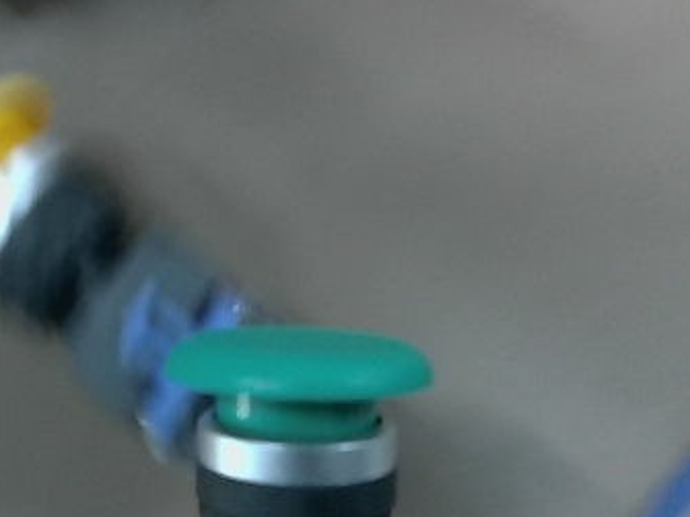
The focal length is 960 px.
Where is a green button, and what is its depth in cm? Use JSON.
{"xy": [289, 384], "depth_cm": 13.2}
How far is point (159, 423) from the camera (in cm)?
19.2
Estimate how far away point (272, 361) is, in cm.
13.4
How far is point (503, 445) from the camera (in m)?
0.247
